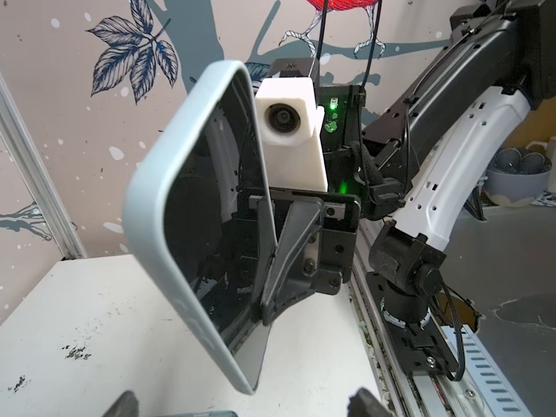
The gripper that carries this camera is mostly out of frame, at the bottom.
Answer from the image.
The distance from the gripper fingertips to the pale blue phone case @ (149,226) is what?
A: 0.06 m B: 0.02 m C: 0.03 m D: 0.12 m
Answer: A: 0.06 m
